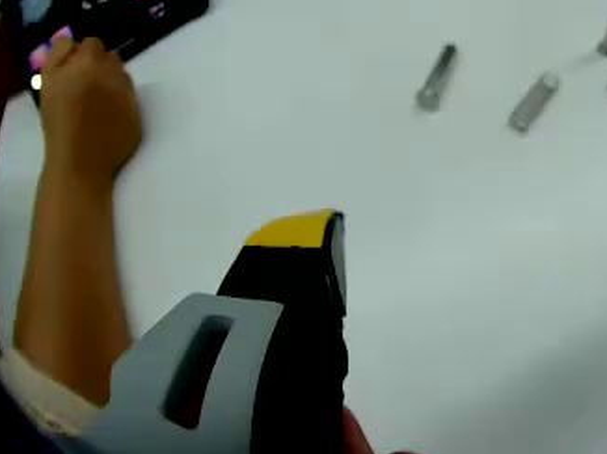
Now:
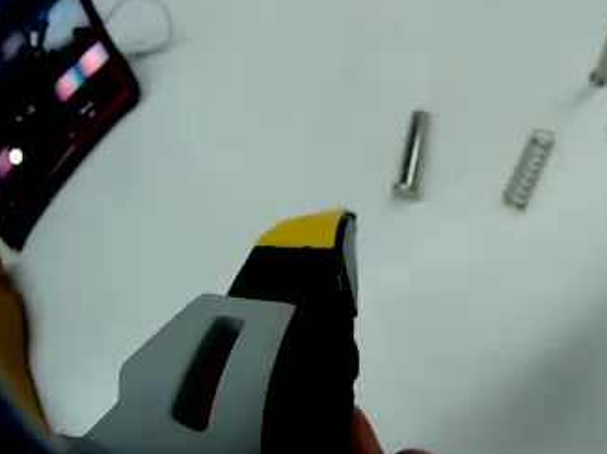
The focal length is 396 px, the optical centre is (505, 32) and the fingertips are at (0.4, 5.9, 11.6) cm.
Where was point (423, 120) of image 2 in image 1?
[453, 52]
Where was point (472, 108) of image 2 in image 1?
[493, 52]
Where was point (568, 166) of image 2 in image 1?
[569, 111]
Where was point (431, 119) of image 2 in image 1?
[458, 54]
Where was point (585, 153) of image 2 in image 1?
[585, 104]
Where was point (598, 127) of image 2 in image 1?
[598, 85]
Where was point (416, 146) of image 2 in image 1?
[444, 72]
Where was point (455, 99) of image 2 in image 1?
[480, 43]
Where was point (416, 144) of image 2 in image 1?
[444, 70]
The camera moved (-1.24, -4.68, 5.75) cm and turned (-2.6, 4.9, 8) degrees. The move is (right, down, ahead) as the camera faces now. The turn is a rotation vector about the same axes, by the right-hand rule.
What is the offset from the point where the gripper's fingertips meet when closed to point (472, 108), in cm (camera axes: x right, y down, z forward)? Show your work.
In image 1: (493, 52)
Lens distortion: small
Corrected for the turn = (493, 52) rotated by (2.6, -4.9, -8) degrees = (461, 38)
Shift in y = 38 - 108 = -70 px
Pixels from centre = 38 - 32 = 6 px
Depth = (focal length * move down - pixels from centre * move ahead) / shift = (396 * (-4.68) - 6 * 5.75) / (-70) = (-1853.28 - 34.5) / (-70) = -1887.78 / (-70) = 27.0 cm
Right of the camera = (x - centre x) * depth / focal length = (472 - 505) * 27.0 / 396 = -2.2 cm
Down from the camera = (y - centre y) * depth / focal length = (108 - 32) * 27.0 / 396 = 5.2 cm
Offset = (right, down, depth) - fingertips = (-2.2, 5.2, 27.0) - (0.4, 5.9, 11.6) = (-2.6, -0.7, 15.4) cm
Between the fingers? no
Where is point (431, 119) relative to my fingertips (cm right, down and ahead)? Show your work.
In image 1: (458, 54)
Lens distortion: small
Corrected for the turn = (458, 54) rotated by (2.6, -4.9, -8) degrees = (426, 45)
Shift in y = 45 - 119 = -74 px
Pixels from centre = 45 - 32 = 13 px
Depth = (focal length * move down - pixels from centre * move ahead) / shift = (396 * (-4.68) - 13 * 5.75) / (-74) = (-1853.28 - 74.75) / (-74) = -1928.03 / (-74) = 26.1 cm
Right of the camera ~ -5.0 cm
Down from the camera ~ 5.9 cm
Offset = (right, down, depth) - fingertips = (-5.0, 5.9, 26.1) - (0.4, 5.9, 11.6) = (-5.4, 0.0, 14.5) cm
Between the fingers? no
